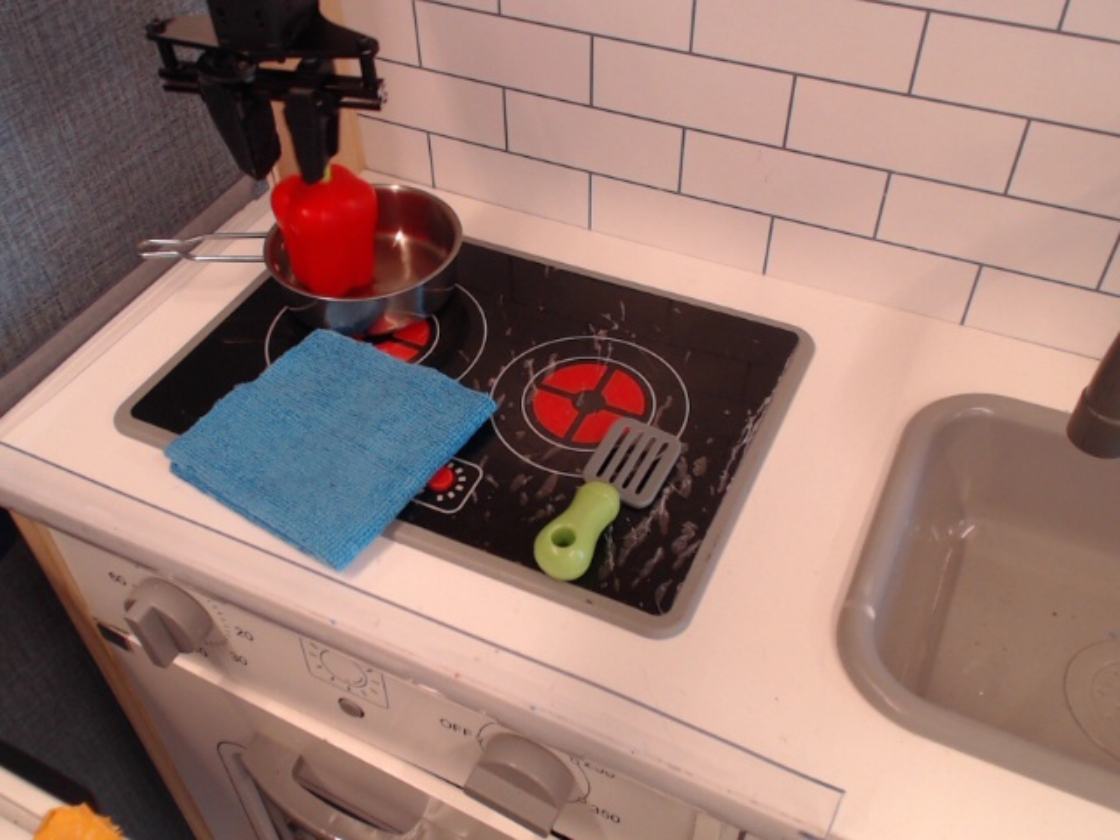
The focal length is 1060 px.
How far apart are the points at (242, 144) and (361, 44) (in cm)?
7.6
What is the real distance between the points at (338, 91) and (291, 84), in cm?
2.1
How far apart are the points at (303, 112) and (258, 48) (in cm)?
3.1
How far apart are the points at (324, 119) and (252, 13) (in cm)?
5.0
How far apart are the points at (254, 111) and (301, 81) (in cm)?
4.3
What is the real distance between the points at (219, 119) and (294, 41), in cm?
5.2
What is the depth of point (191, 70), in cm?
46.3
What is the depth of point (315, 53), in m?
0.434
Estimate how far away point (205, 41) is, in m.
0.443
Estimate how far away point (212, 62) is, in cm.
45.3
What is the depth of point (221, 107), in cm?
45.8
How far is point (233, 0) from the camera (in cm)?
42.2
